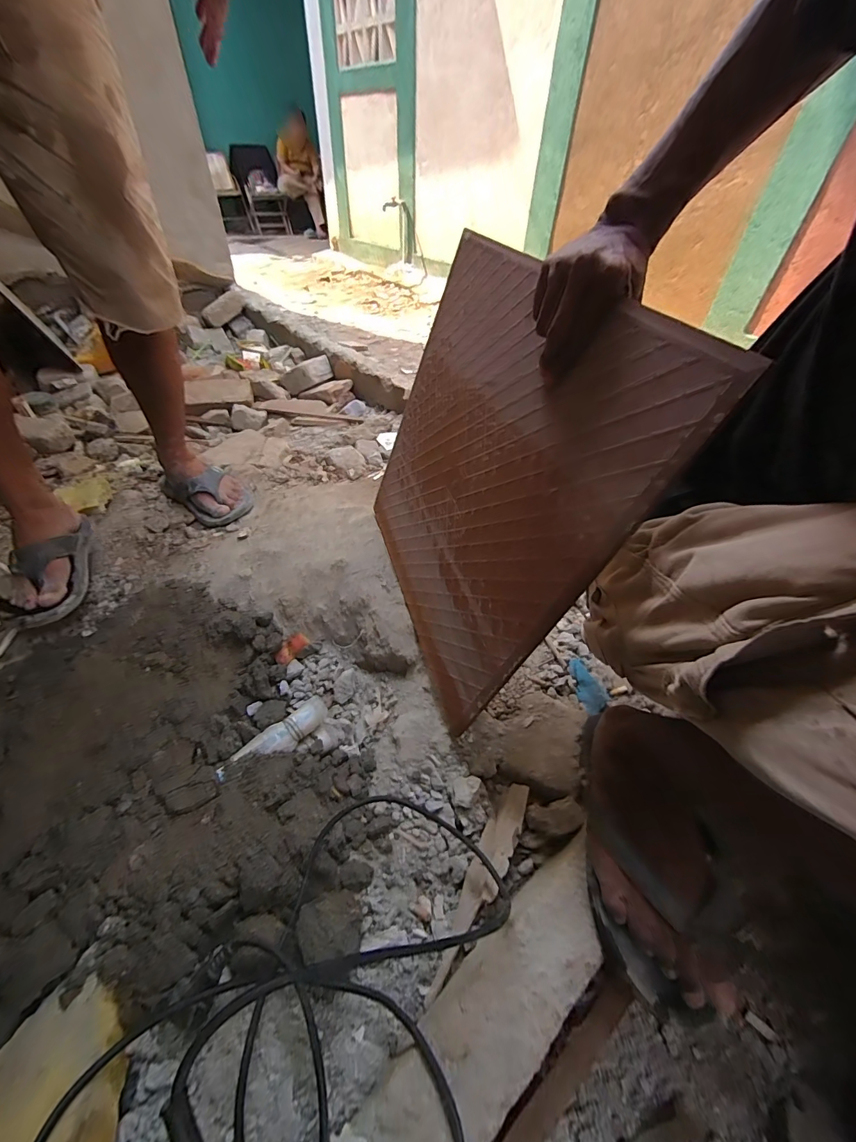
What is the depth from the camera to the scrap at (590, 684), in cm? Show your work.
Opposite edges: (568, 661), (603, 710)
Actual size parallel to the image plane: about 9.3 cm
Apparent size = sqrt((603 - 568)^2 + (710 - 661)^2) = 60 px
Focal length: about 400 px
Distance from the camera = focal length * actual size / apparent size = 400 * 9.3 / 60 = 62.0 cm
